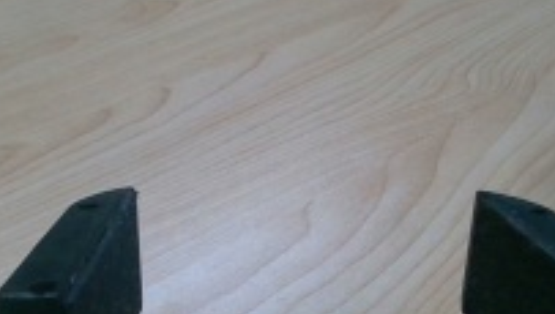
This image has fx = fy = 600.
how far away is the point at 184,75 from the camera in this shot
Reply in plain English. Its depth is about 0.32 m.
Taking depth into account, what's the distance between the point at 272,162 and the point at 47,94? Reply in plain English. Looks like 0.11 m.
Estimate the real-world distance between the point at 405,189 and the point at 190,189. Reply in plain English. 0.11 m
